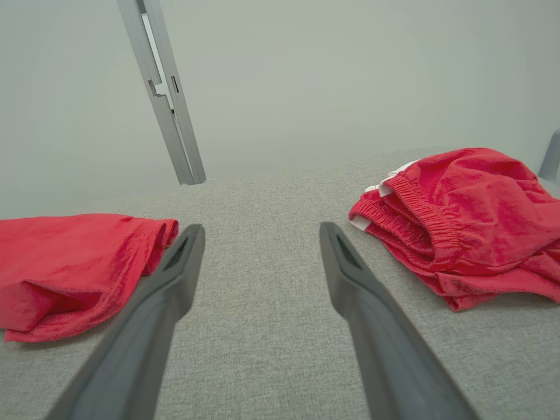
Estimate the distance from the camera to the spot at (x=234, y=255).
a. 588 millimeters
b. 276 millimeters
b
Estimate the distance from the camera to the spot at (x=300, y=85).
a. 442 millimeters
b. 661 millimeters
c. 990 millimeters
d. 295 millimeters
b
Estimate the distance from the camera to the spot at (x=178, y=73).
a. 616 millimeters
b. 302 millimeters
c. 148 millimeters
a
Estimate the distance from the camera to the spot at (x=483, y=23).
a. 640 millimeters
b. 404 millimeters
a
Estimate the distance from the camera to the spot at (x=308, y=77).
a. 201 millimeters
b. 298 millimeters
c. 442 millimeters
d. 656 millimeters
d
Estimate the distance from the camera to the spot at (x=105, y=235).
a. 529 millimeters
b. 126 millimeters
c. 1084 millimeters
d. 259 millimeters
d
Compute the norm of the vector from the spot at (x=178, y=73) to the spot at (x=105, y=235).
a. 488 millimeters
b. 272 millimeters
a
